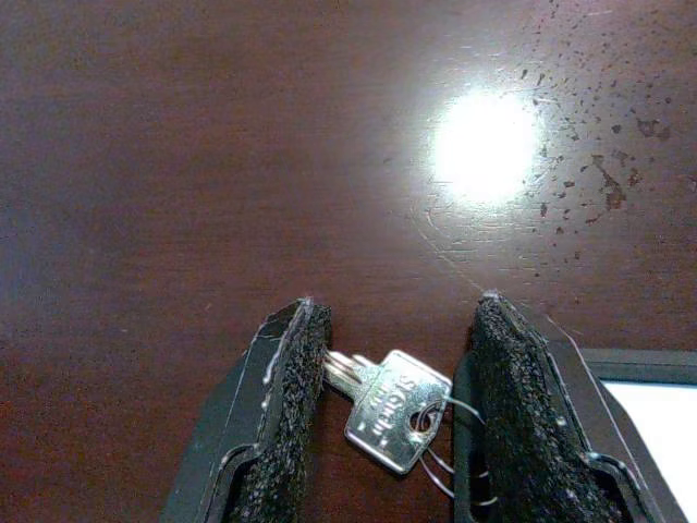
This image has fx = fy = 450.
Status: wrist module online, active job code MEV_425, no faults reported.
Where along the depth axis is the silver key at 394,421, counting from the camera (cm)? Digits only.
10.6
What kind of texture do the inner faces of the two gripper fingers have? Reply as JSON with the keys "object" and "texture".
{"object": "inner faces of the gripper fingers", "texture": "rough and grainy"}
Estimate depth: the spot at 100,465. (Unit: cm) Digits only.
11.5
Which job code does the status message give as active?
The active job code is MEV_425.
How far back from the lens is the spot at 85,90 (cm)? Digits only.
15.6
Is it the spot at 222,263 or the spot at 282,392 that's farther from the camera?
spot at 222,263
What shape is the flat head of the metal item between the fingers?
Roughly square with rounded corners
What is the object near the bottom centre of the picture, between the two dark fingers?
It is a silver metal key on a thin wire ring.
